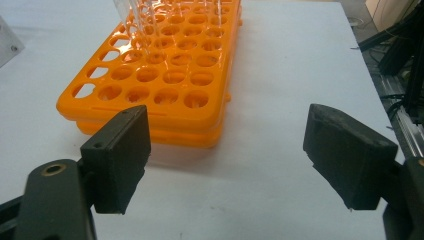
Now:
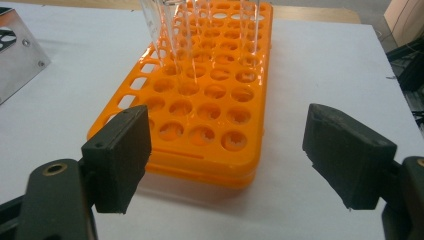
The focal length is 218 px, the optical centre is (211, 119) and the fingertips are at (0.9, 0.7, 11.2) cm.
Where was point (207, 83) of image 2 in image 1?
[173, 52]
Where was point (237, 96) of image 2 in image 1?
[201, 62]
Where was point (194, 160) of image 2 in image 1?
[157, 117]
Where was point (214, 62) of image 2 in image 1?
[181, 35]
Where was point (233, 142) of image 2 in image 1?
[197, 104]
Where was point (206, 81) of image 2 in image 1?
[173, 51]
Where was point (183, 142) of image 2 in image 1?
[148, 103]
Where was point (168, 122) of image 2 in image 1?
[135, 87]
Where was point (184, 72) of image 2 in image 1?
[152, 44]
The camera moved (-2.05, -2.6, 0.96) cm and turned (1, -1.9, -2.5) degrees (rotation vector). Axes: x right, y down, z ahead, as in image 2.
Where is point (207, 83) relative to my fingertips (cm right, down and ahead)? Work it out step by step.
Same point in image 1: (173, 52)
Lens distortion: small
With the camera's turn undone = (173, 52) rotated by (-1, 1.9, 2.5) degrees = (183, 55)
Parallax in y = 55 - 83 = -28 px
Pixels from centre = 55 - 119 = -64 px
Depth = (focal length · move down - pixels from centre · move ahead) / parallax = (218 · (-2.6) - (-64) · 0.96) / (-28) = (-566.8 - (-61.44)) / (-28) = -505.36 / (-28) = 18.0 cm
Right of the camera = (x - centre x) · depth / focal length = (207 - 211) · 18.0 / 218 = -0.3 cm
Down from the camera = (y - centre y) · depth / focal length = (83 - 119) · 18.0 / 218 = -3.0 cm
From the fingertips = (right, down, depth) - fingertips = (-0.3, -3.0, 18.0) - (0.9, 0.7, 11.2) = (-1.2, -3.7, 6.8) cm
Between the fingers? no
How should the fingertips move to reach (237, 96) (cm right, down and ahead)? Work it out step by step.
Same point in image 1: (201, 62)
Lens distortion: small
With the camera's turn undone = (201, 62) rotated by (-1, 1.9, 2.5) degrees = (211, 66)
Parallax in y = 66 - 96 = -30 px
Pixels from centre = 66 - 119 = -53 px
Depth = (focal length · move down - pixels from centre · move ahead) / parallax = (218 · (-2.6) - (-53) · 0.96) / (-30) = (-566.8 - (-50.88)) / (-30) = -515.92 / (-30) = 17.2 cm
Right of the camera = (x - centre x) · depth / focal length = (237 - 211) · 17.2 / 218 = 2.1 cm
Down from the camera = (y - centre y) · depth / focal length = (96 - 119) · 17.2 / 218 = -1.8 cm
From the fingertips = (right, down, depth) - fingertips = (2.1, -1.8, 17.2) - (0.9, 0.7, 11.2) = (1.2, -2.5, 6.0) cm
Between the fingers? no
